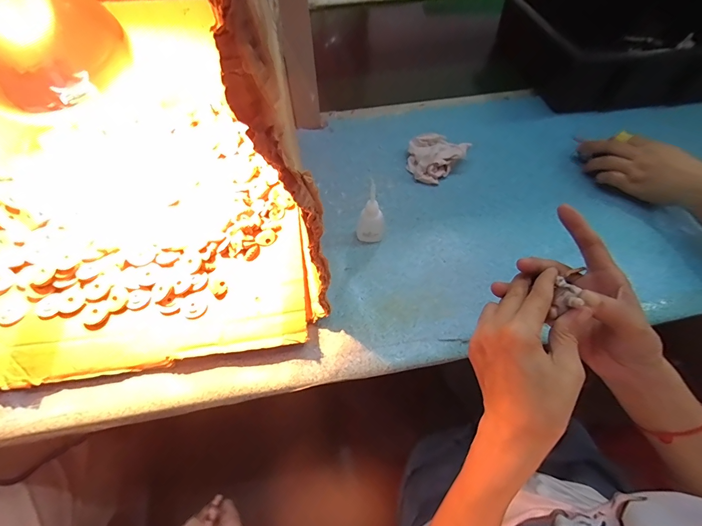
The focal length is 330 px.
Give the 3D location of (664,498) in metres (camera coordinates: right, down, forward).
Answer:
(0.246, 0.185, 0.260)

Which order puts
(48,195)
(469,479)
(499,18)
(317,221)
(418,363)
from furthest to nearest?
(499,18) → (48,195) → (418,363) → (469,479) → (317,221)

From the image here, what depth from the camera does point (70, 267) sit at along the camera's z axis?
0.37 metres

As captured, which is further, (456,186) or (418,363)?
(456,186)

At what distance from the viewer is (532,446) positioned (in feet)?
0.71

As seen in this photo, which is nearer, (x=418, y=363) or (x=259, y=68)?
(x=259, y=68)

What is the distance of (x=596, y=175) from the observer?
0.46m

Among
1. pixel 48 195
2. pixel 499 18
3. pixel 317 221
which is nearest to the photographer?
pixel 317 221

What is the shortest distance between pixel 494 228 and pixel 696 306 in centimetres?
23.7

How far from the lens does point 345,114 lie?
22.24 inches

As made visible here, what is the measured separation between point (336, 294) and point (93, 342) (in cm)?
26.4

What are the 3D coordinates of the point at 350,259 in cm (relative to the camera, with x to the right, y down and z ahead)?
(-0.1, -0.4, 41.7)

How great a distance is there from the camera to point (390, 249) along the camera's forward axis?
423 millimetres

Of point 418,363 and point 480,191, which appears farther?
point 480,191

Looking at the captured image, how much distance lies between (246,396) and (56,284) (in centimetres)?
24.8

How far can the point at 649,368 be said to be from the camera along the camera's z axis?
0.26 meters

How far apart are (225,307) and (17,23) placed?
0.904 feet

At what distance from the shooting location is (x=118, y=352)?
1.137 feet

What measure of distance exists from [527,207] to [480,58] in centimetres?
57.3

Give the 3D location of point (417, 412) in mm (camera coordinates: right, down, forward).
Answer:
(148, 335, 737)

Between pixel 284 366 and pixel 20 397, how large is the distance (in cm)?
26.5

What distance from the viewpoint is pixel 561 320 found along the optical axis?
0.24 metres

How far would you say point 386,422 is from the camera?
72.4 cm
